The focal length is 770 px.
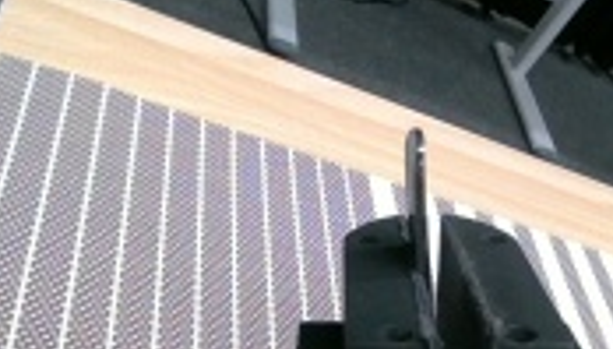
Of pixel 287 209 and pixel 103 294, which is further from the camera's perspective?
pixel 287 209

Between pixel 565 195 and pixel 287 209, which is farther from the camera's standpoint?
pixel 565 195

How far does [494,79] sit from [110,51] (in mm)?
1966

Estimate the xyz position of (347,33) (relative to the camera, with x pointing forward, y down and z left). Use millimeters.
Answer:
(1948, -351, -104)

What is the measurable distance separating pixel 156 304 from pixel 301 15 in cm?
171.3

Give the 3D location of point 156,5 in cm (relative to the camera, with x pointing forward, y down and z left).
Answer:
(164.3, -34.9, 30.9)

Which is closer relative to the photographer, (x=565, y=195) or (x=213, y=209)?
(x=213, y=209)

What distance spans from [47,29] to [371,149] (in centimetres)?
14.4

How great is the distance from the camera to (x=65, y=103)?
283 millimetres

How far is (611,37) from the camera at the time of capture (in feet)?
8.287

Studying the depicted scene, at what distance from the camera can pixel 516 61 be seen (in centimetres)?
218.2

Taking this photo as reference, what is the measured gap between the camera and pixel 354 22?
2.010 metres

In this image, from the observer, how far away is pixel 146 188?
270 mm

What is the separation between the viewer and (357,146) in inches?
13.79

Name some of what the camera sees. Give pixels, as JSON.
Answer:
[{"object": "thin steel handle", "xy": [417, 167]}]

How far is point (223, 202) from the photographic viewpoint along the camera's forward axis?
28.3 centimetres

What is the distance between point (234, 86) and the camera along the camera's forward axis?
1.112 feet
